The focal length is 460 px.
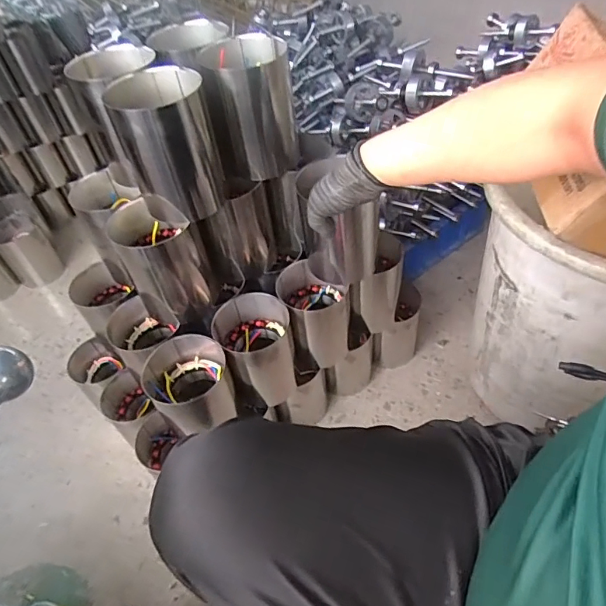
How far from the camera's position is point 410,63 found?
39.43 inches

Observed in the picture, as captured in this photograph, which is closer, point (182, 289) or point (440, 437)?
point (440, 437)

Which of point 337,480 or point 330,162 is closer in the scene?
point 337,480

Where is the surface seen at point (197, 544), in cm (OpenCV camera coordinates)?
(-7.3, 16.7, 32.2)

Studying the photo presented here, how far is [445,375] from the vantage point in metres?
0.992

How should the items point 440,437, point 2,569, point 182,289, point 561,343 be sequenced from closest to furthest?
point 440,437 → point 561,343 → point 182,289 → point 2,569

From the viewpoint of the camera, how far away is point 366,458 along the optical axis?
373mm

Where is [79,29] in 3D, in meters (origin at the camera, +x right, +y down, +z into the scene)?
(-0.701, -0.860, 1.503)

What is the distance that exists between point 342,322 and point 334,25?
901mm

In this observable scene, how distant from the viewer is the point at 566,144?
0.389 m

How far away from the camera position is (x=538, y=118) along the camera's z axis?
406 mm

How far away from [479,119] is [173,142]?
36.3 centimetres

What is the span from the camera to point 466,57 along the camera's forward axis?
133.6 cm

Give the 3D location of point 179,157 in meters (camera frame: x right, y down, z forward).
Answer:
(-0.159, -0.188, 0.609)

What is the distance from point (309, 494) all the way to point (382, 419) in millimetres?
631

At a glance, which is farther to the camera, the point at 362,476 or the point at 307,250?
the point at 307,250

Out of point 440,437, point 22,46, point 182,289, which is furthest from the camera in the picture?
point 22,46

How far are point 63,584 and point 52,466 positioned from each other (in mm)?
238

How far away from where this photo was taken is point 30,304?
1.282 metres

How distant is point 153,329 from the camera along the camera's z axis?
82.9 centimetres

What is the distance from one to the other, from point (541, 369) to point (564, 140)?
17.35 inches

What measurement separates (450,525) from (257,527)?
152 mm

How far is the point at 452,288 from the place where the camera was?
116.3 centimetres
